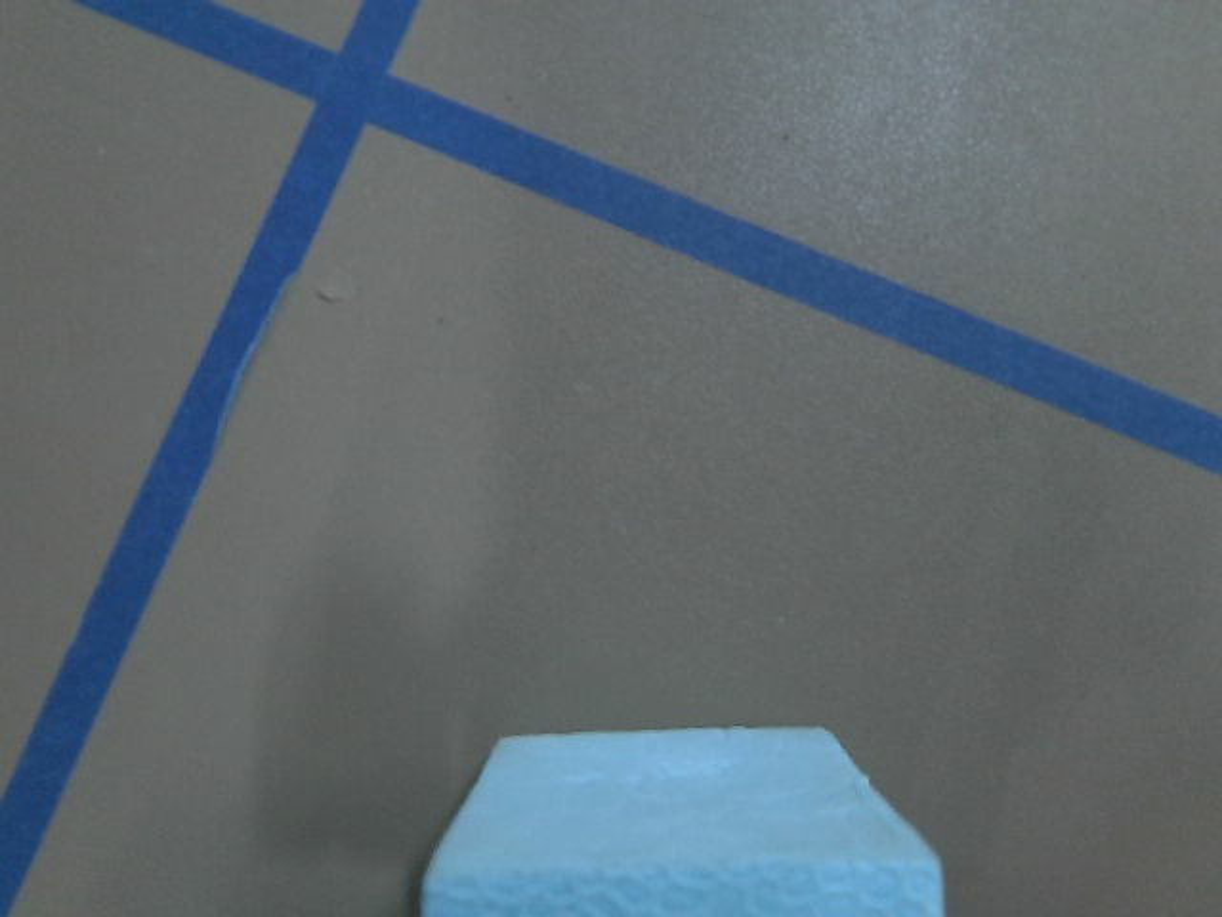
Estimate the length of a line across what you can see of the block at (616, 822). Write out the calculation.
True size ≈ 5.8 cm
Opposite edges: (453, 822), (904, 822)
Size in the image = 904 - 453 = 451 px
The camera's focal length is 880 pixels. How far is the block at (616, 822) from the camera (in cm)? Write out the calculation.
Distance from the camera = focal length · true size / size in the image = 880 · 5.8 / 451 = 11.3 cm
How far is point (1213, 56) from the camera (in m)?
0.16
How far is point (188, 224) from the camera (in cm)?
16.5
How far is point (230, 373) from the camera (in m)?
0.16
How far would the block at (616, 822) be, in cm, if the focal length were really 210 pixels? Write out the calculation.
Distance from the camera = focal length · true size / size in the image = 210 · 5.8 / 451 = 2.7 cm
